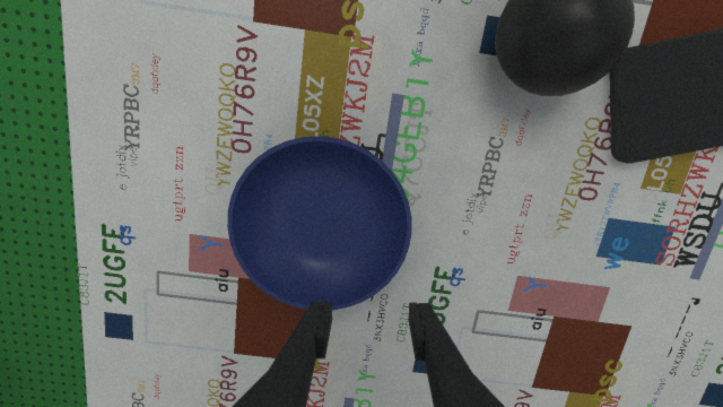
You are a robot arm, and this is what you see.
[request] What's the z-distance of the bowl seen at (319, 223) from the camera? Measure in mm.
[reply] 269
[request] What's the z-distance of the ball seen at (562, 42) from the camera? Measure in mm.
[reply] 182
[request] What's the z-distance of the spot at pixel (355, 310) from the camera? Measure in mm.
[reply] 292
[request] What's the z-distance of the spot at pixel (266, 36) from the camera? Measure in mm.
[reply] 239
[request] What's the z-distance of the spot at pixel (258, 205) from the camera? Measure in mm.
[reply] 255
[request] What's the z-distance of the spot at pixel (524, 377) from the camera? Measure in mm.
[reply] 310
